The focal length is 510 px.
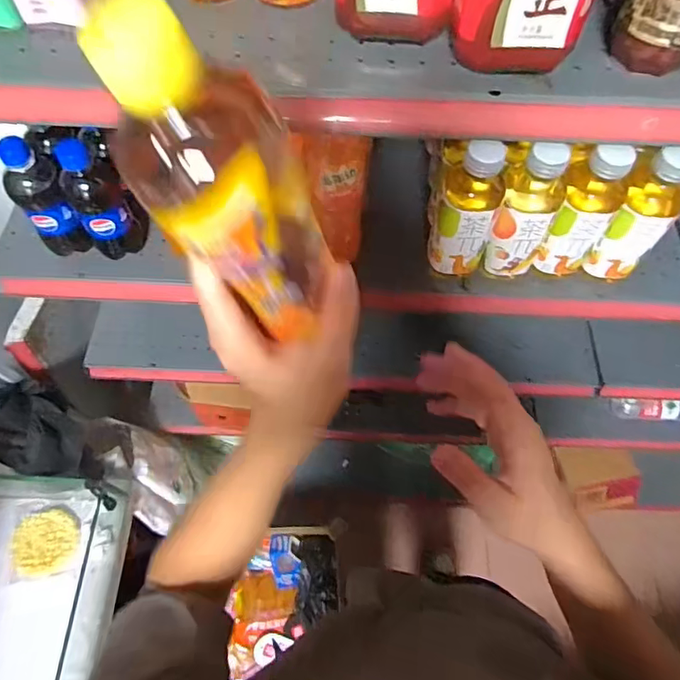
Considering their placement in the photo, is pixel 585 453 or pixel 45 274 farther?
pixel 585 453

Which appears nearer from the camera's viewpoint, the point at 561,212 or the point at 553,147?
the point at 553,147

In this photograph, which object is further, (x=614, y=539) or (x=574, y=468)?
(x=614, y=539)

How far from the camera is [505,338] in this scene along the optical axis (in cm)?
104.4

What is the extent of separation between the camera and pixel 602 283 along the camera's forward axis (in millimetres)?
650

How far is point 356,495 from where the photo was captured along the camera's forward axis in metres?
1.667

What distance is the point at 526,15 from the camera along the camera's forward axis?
0.361 metres

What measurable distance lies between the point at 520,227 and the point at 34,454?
2.775ft

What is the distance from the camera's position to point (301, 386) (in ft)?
1.074

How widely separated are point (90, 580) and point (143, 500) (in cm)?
16.4

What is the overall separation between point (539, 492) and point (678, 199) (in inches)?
14.67

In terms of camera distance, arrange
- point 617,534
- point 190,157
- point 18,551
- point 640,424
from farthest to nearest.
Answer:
1. point 617,534
2. point 640,424
3. point 18,551
4. point 190,157

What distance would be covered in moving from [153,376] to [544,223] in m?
0.755

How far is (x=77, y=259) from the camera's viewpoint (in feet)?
2.228

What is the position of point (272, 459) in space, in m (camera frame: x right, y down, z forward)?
(-0.050, 0.088, 0.376)

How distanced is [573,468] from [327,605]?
70.6 centimetres

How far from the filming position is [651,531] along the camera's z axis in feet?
5.706

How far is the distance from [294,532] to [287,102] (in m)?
1.070

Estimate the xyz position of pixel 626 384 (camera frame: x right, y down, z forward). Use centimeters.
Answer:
(53.8, 8.3, 96.3)

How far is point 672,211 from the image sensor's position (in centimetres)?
54.3

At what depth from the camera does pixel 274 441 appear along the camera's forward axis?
0.364 metres

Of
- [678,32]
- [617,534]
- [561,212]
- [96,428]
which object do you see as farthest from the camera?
[617,534]

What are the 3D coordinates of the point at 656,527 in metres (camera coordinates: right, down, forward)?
(1.068, 0.632, 1.729)
